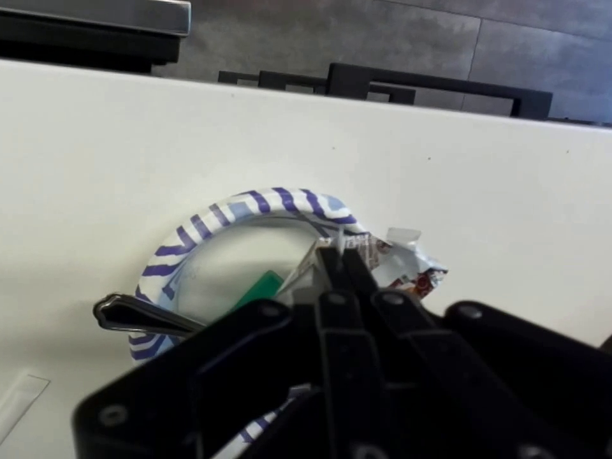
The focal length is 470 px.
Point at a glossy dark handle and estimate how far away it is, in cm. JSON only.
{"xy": [139, 315], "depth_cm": 21.7}
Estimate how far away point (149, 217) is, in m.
0.255
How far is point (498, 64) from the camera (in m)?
1.270
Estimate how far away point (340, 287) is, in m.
0.136
